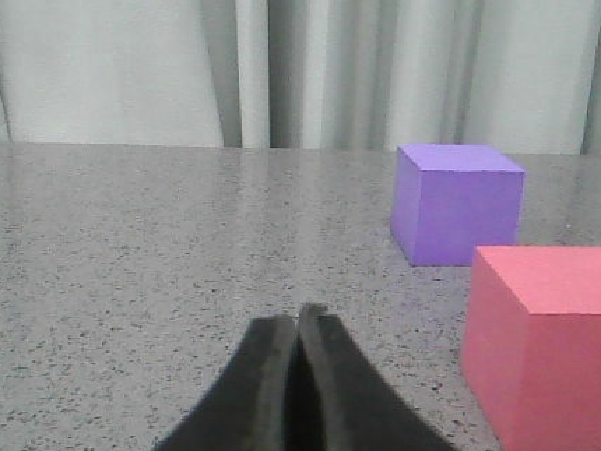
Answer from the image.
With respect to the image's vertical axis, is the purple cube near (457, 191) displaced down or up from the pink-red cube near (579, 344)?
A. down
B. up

B.

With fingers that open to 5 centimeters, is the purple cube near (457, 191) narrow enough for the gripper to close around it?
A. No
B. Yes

A.

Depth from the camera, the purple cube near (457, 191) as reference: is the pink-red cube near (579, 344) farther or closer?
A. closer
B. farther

A.

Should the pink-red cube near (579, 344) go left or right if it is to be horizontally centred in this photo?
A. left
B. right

A.

